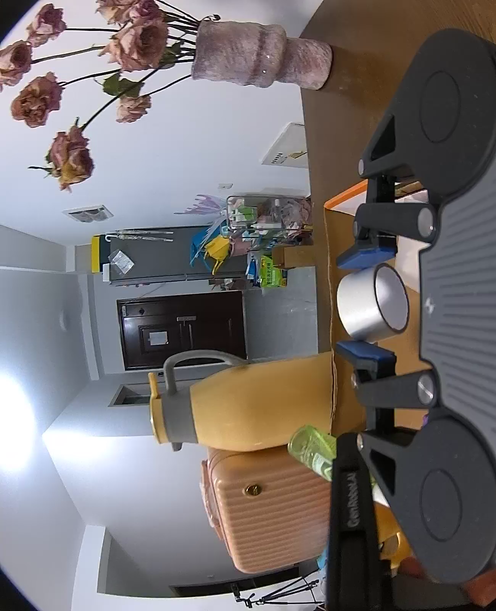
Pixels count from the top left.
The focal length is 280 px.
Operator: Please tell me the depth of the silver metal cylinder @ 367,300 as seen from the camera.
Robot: Roughly 12.9 centimetres.
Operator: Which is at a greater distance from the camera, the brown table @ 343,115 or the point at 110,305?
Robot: The point at 110,305.
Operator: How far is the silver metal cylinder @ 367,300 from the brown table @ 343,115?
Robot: Roughly 40.1 centimetres.
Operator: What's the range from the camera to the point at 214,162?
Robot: Roughly 131.5 centimetres.
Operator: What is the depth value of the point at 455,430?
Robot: Roughly 4.3 centimetres.
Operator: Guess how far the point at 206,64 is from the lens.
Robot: Roughly 32.7 centimetres.
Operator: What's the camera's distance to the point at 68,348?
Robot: Roughly 311.5 centimetres.
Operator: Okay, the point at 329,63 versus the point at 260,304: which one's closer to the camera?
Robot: The point at 329,63.
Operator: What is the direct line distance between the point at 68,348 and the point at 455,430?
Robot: Roughly 425.7 centimetres.
